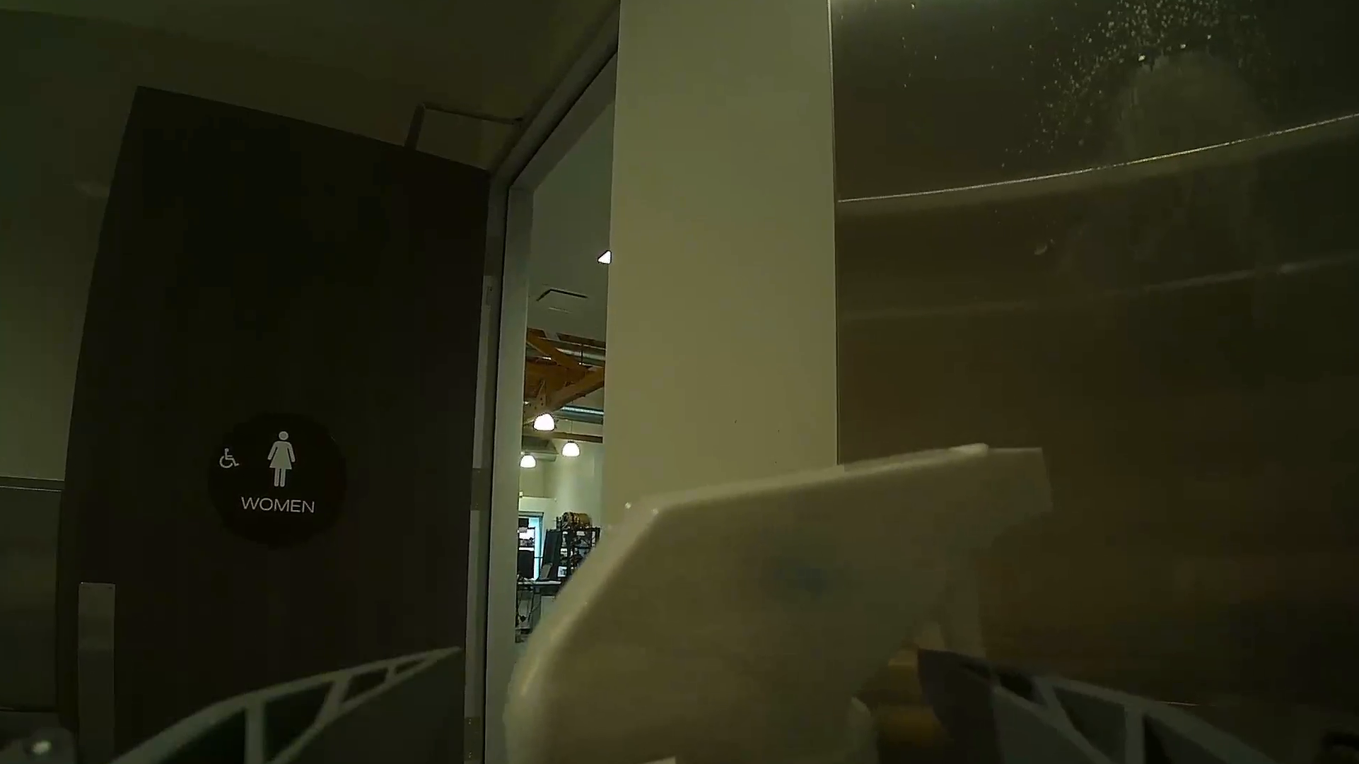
> Estimate the camera's range to the round dark door sign.
A. 0.71 m B. 1.50 m
B.
> The round dark door sign: how wide?
A. 0.30 m B. 0.08 m C. 0.16 m D. 0.04 m
A.
